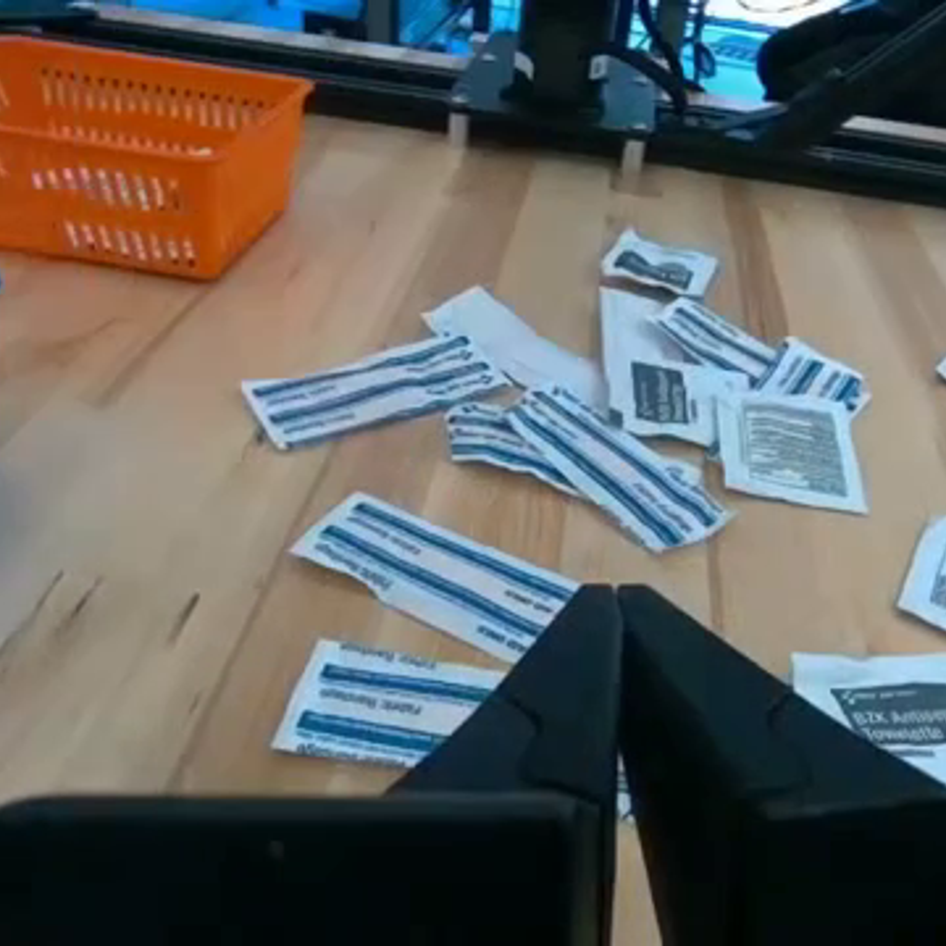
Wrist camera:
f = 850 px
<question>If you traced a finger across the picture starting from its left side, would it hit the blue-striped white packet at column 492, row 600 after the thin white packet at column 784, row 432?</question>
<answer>no</answer>
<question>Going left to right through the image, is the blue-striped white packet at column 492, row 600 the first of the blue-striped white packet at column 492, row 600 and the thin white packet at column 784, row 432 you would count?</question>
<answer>yes</answer>
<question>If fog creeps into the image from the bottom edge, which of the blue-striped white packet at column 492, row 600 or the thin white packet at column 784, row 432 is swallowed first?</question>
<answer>the blue-striped white packet</answer>
